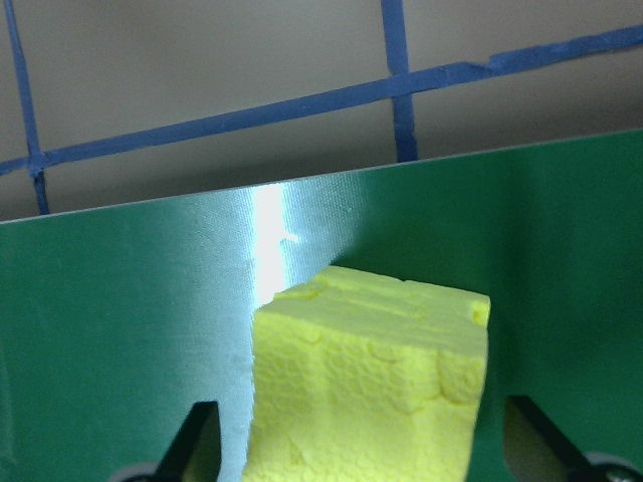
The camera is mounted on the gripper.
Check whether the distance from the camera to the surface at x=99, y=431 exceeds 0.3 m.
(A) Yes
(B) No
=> B
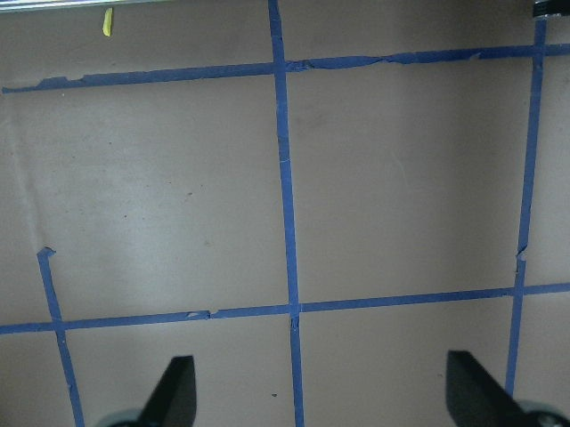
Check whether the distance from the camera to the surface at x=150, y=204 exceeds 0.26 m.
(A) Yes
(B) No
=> A
